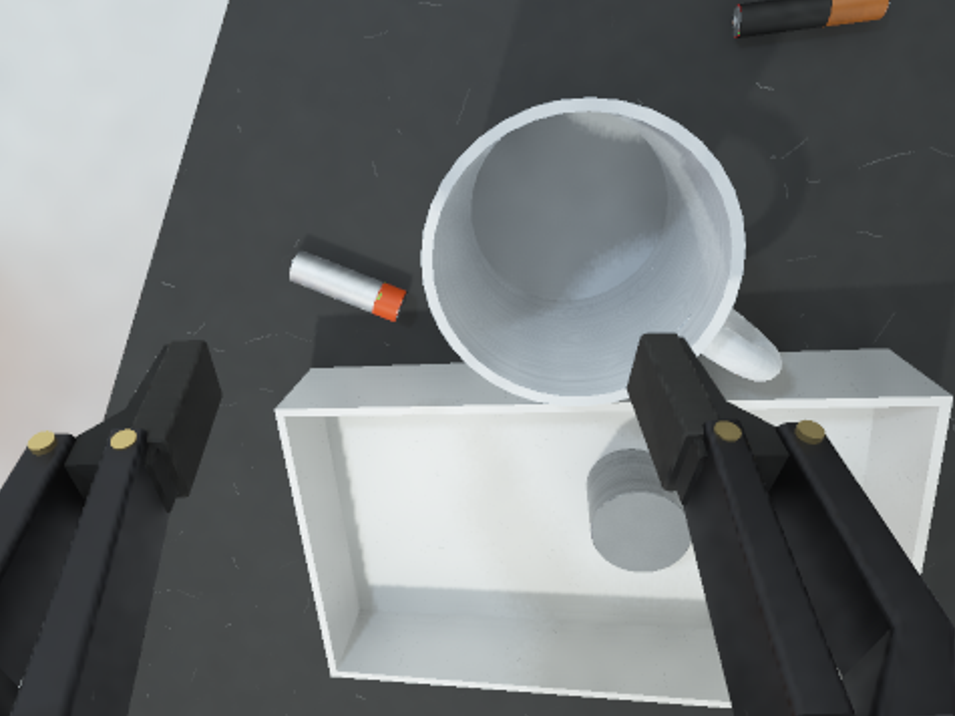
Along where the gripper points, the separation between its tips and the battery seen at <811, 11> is 5 in.
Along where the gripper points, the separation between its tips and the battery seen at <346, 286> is 4 in.
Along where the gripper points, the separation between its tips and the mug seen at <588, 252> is 4 in.
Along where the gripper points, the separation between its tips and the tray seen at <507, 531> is 3 in.
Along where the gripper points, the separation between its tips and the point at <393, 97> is 6 in.
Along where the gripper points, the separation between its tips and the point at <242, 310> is 5 in.
